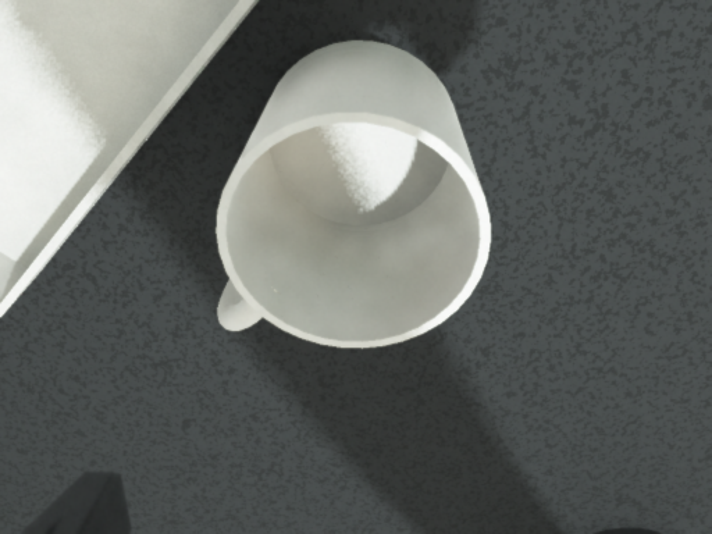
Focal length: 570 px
Does the mug at x=352, y=203 lie beyond 15 centimetres of the camera? True or false? True
How far is the surface at x=536, y=168 away from the mug at x=352, y=203, in cm? Say it as you would aloud. Nine centimetres
Q: distance between the surface at x=196, y=219 and the surface at x=545, y=242, in cm? Say it as you would aloud. Seventeen centimetres
What is the range offset of the surface at x=545, y=242 behind the surface at x=448, y=56, in cm? Say it as you would aloud. Five centimetres
What's the range from the camera to the surface at x=536, y=168, in cm? Say it as you would aloud. Twenty-six centimetres
What depth would a depth sensor at the camera report for the surface at x=314, y=495, in cm? Say it as you would aloud. Forty centimetres
